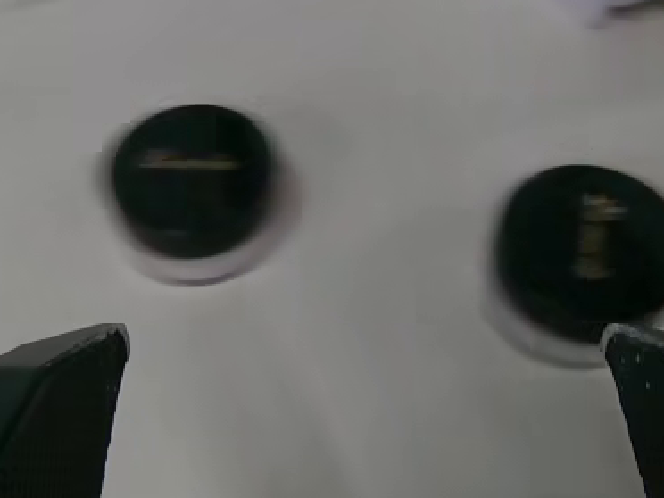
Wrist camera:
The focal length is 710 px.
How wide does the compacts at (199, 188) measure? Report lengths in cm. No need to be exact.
5 centimeters.

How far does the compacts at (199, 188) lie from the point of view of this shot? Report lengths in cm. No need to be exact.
21 centimeters.

